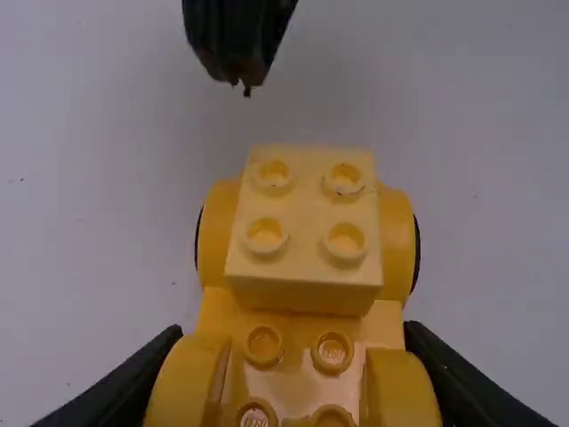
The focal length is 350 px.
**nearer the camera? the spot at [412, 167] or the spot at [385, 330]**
spot at [385, 330]

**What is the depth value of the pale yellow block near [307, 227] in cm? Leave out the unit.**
7.6

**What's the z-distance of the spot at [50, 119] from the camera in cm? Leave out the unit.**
15.1

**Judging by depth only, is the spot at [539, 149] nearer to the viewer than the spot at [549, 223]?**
No.

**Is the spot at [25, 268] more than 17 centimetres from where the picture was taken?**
No.

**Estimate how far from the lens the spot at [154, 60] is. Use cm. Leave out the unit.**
17.7

